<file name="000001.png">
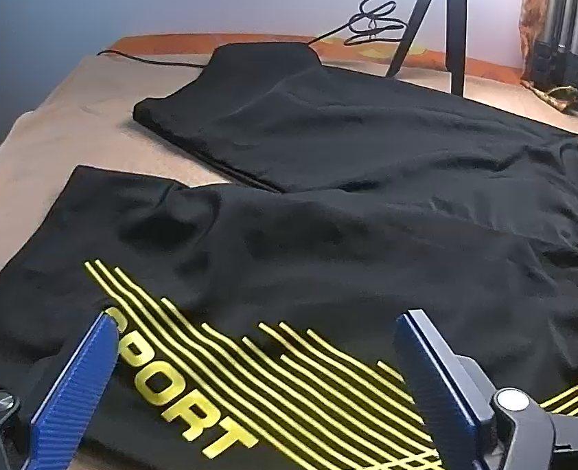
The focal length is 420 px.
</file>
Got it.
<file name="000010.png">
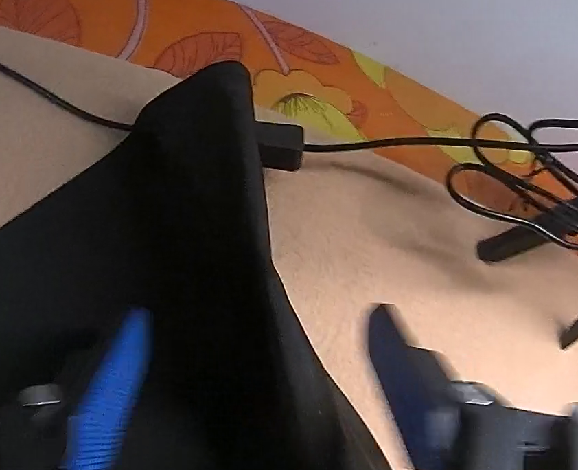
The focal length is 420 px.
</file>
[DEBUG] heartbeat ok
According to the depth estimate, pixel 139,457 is 12.4 centimetres from the camera.
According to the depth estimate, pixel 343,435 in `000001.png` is 18.7 centimetres from the camera.
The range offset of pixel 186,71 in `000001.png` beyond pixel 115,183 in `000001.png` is 15.9 centimetres.
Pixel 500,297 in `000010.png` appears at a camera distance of 20.2 centimetres.
